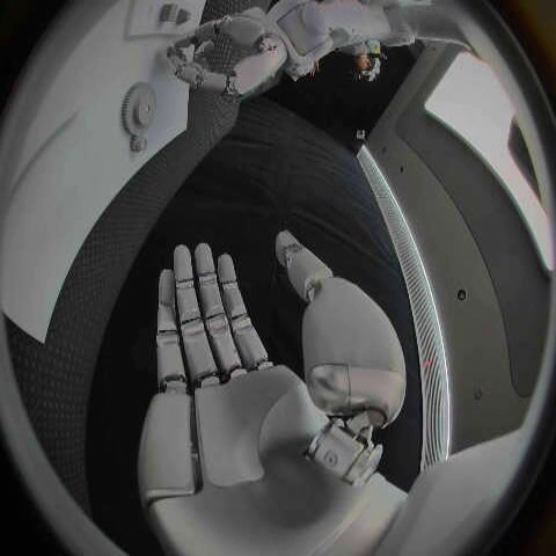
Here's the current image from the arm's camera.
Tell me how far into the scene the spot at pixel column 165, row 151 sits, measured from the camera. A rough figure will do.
Roughly 0.22 metres.
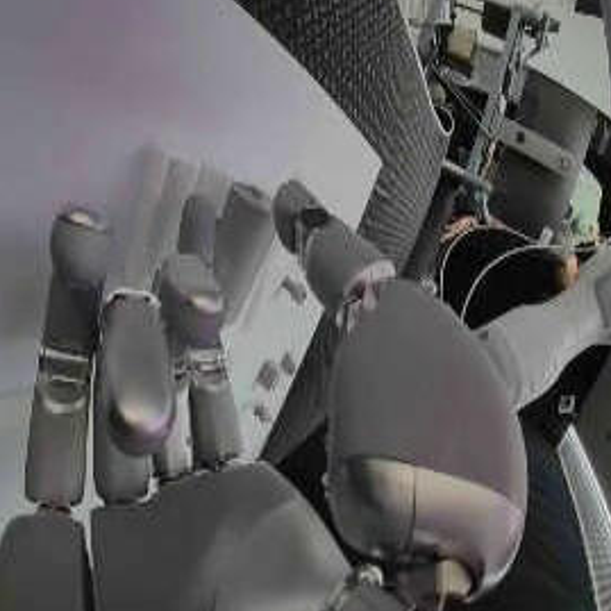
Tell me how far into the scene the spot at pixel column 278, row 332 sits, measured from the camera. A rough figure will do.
Roughly 0.29 metres.
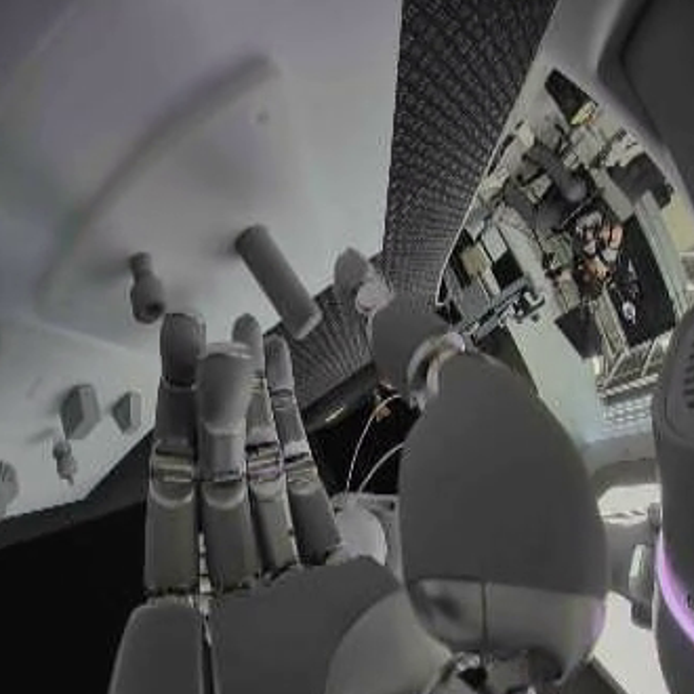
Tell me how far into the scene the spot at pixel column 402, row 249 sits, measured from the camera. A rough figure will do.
Roughly 0.27 metres.
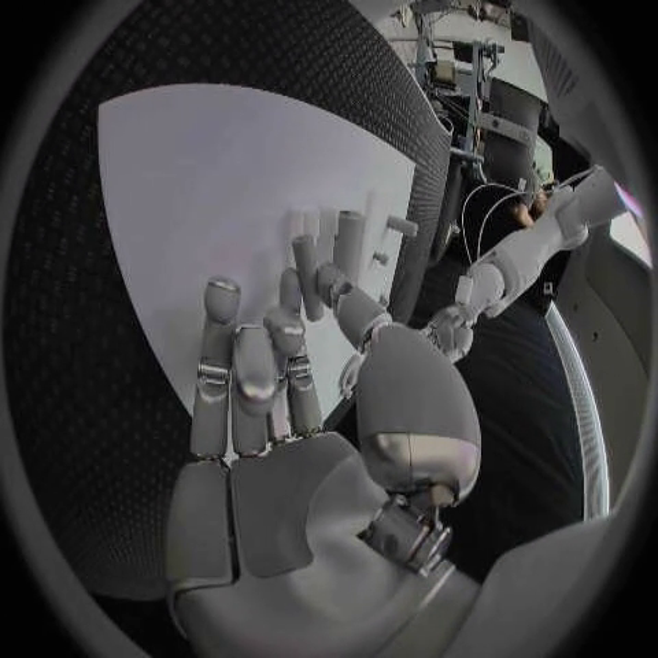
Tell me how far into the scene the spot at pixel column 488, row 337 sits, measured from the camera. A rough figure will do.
Roughly 1.30 metres.
